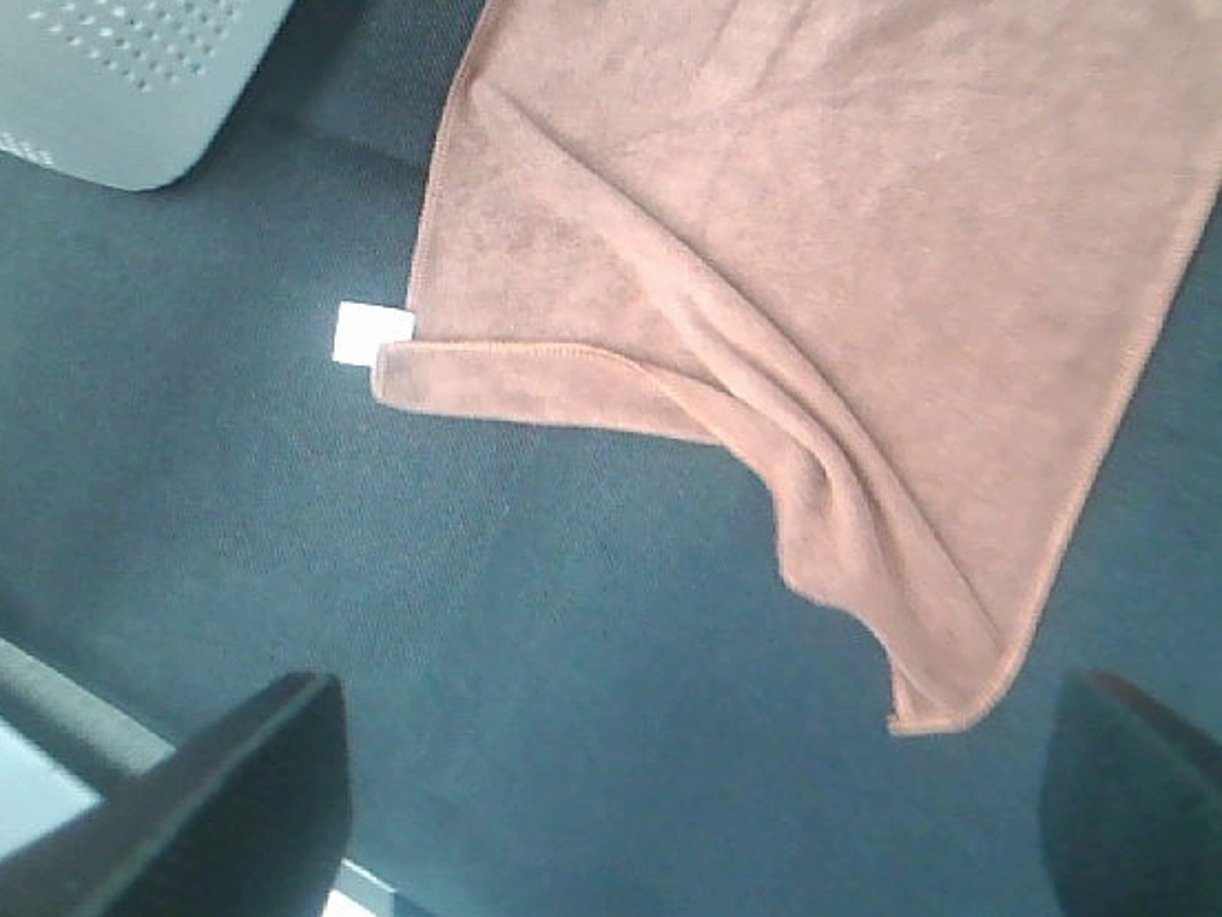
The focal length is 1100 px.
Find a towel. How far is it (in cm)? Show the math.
Position in the image: (873, 218)
Edges: (466, 59), (1143, 367)
Apparent size = √((1143 − 466)² + (367 − 59)²) = 744 px
Physical size ≈ 33.6 cm
Depth = focal length × physical size / apparent size = 1100 × 33.6 / 744 = 49.7 cm
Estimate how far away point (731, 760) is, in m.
0.447
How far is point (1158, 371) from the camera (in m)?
0.432
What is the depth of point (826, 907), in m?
0.429
